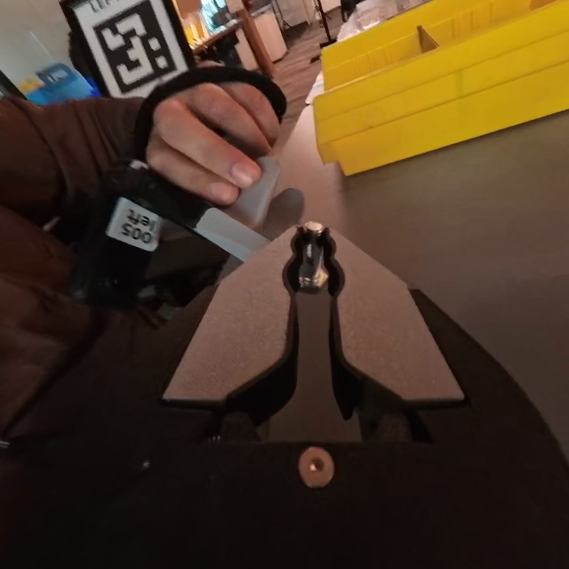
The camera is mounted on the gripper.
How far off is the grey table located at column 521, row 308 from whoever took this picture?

Around 17.6cm.

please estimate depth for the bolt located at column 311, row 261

Around 14.5cm.

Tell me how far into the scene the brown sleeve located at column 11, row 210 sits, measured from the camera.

Around 35.5cm.

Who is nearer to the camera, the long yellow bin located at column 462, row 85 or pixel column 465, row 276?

Pixel column 465, row 276.

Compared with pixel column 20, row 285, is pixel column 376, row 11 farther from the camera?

Yep.

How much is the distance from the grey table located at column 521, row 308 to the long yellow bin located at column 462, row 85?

Around 21.8cm.

